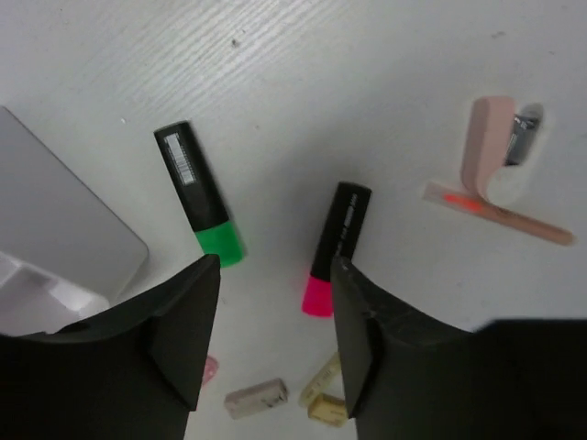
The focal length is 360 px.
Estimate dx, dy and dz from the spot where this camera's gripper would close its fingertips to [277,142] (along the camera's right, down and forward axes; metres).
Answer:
(-0.001, -0.072, 0.095)

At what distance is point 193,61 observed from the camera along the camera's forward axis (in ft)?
0.742

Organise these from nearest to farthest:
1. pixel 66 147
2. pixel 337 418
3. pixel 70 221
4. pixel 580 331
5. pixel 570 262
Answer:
1. pixel 580 331
2. pixel 70 221
3. pixel 66 147
4. pixel 570 262
5. pixel 337 418

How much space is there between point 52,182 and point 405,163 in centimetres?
23.4

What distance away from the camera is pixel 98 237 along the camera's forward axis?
9.11 inches

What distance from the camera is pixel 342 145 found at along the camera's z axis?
0.244 meters

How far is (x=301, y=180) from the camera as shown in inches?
9.99

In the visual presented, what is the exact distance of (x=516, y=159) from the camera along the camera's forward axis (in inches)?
8.84

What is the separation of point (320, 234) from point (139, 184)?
0.444 feet

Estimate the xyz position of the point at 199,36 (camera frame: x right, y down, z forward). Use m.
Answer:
(-0.054, -0.116, 0.221)

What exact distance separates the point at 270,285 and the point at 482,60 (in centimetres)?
21.3

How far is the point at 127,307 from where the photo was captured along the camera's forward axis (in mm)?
90

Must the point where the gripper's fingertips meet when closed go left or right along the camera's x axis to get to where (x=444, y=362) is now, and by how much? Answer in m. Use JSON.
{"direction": "right", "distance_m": 0.025}

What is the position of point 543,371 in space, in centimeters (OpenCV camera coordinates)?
(2.3, 1.3, 3.1)

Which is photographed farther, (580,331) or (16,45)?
(16,45)

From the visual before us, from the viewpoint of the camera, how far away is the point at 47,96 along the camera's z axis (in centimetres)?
23.4

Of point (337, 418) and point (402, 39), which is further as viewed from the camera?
point (337, 418)

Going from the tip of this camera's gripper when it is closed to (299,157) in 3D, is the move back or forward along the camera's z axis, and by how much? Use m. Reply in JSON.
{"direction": "forward", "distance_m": 0.099}

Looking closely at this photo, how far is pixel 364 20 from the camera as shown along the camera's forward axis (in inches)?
8.54

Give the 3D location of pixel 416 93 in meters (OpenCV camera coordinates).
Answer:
(0.084, -0.084, 0.232)

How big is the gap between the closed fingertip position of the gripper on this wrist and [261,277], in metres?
0.136

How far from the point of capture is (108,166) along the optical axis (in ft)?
0.824

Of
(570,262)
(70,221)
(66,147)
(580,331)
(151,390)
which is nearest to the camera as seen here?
(580,331)

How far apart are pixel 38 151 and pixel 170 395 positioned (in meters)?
0.221

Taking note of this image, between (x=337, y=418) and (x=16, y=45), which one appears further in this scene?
(x=337, y=418)

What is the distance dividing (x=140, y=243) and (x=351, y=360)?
214mm

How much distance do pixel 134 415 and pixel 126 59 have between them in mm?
221
